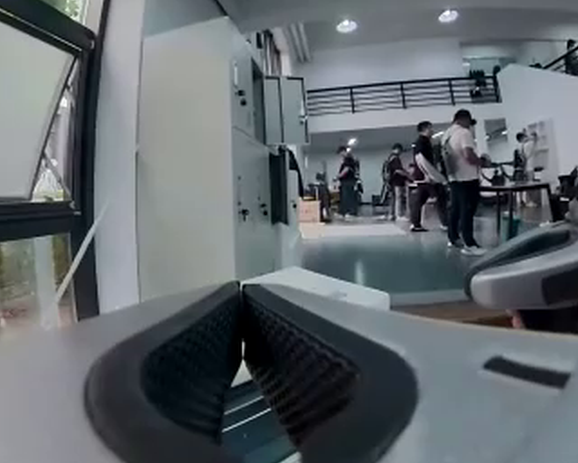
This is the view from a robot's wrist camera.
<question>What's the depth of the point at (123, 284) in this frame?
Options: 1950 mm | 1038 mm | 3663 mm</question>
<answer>1038 mm</answer>
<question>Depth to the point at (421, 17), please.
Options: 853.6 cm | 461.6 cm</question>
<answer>461.6 cm</answer>
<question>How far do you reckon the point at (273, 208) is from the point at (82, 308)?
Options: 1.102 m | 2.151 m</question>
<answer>1.102 m</answer>
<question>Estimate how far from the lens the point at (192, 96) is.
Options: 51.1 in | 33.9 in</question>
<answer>33.9 in</answer>
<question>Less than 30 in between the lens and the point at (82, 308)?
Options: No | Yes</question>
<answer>No</answer>
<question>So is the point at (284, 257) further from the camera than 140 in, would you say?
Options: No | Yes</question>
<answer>No</answer>
